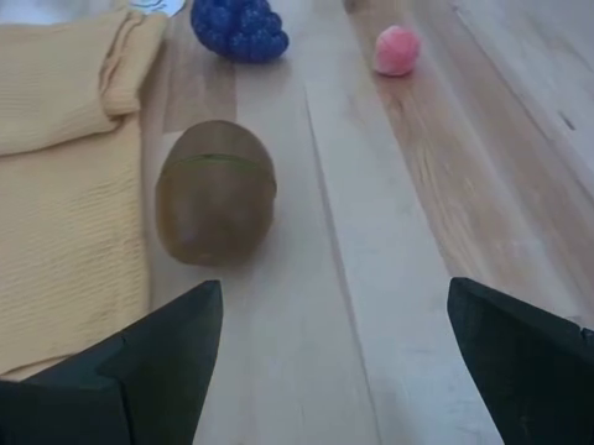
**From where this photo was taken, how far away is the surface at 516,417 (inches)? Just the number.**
3.1

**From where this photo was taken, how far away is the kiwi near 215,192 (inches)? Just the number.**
6.1

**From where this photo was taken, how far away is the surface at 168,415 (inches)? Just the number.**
2.9

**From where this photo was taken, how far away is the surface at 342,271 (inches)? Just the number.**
7.0

